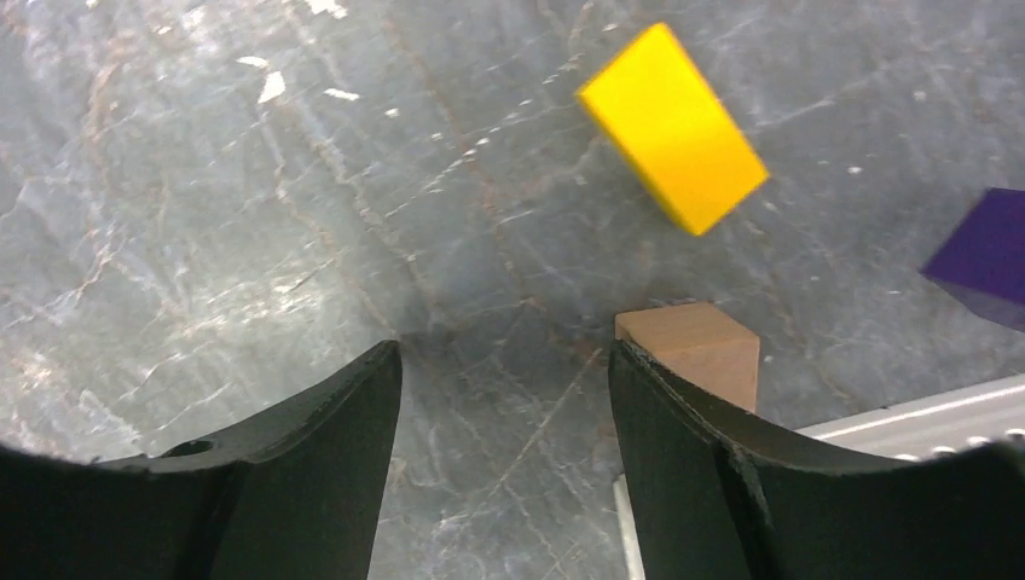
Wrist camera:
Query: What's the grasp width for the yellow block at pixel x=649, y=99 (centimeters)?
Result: roughly 3 centimeters
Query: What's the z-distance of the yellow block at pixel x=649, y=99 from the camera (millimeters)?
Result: 129 millimeters, roughly.
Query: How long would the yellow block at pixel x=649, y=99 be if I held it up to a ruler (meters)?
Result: around 0.05 meters
